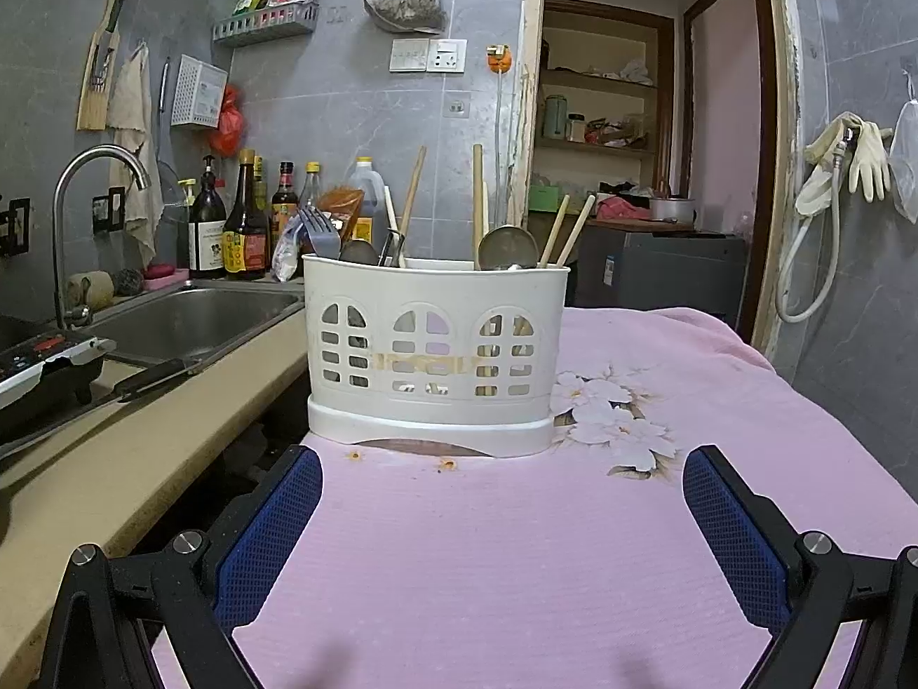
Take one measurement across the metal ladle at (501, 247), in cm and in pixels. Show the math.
Actual size ≈ 4.3 cm
Opposite edges: (476, 249), (536, 245)
Apparent size = √((536 - 476)² + (249 - 245)²) = 60 px
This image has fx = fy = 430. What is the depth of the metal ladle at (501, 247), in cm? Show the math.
Depth = focal length · actual size / apparent size = 430 · 4.3 / 60 = 30.8 cm
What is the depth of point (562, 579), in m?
0.18
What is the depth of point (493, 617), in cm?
15.7
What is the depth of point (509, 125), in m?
0.88
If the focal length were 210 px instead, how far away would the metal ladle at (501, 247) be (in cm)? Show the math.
Depth = focal length · actual size / apparent size = 210 · 4.3 / 60 = 15.1 cm
